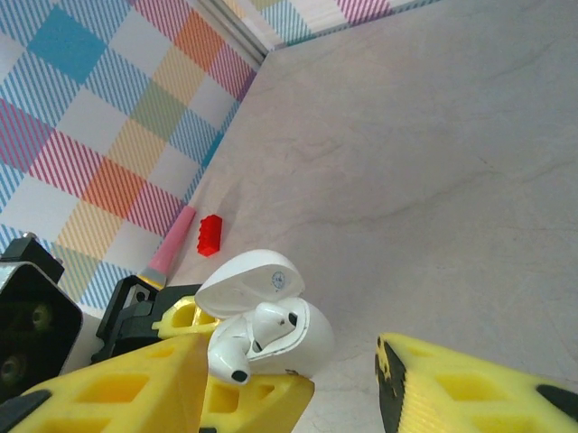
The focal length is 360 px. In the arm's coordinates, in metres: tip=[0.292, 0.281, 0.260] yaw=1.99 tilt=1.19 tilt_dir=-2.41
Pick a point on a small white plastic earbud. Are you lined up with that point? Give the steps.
Small white plastic earbud: pixel (274, 320)
Where the gripper would land, going straight down: (502, 428)
Gap right in the image ≈ -0.015 m
Gap up in the image ≈ 0.015 m
Image right, in the arm's axes = (cos(yaw), sin(yaw)) = (cos(1.99), sin(1.99)) = (-0.407, 0.913)
Image up, in the arm's axes = (-sin(yaw), cos(yaw)) = (-0.913, -0.407)
Move = gap right × image right + gap up × image up = -0.015 × (-0.407, 0.913) + 0.015 × (-0.913, -0.407) = (-0.008, -0.020) m
Target = tip + move = (0.292, 0.281) + (-0.008, -0.020) = (0.284, 0.261) m
Length of the move = √((-0.008)² + (-0.020)²) = 0.022 m
Lined up (within 0.02 m)? 0.022 ≥ 0.02, so no
